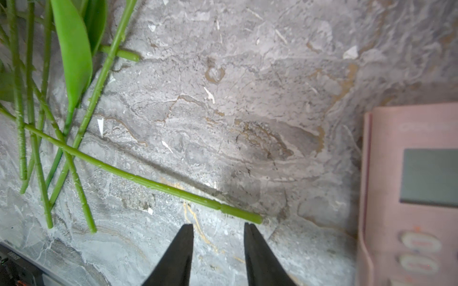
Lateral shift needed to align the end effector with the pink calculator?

0.083 metres right

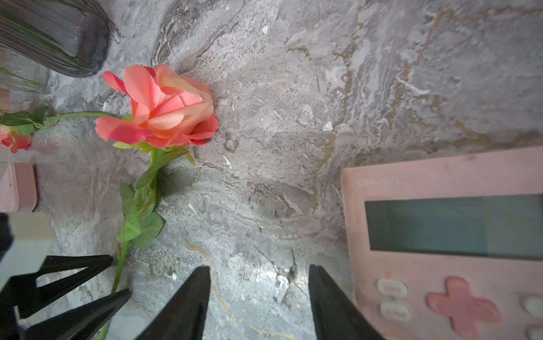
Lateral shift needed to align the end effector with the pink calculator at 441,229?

0.080 metres right

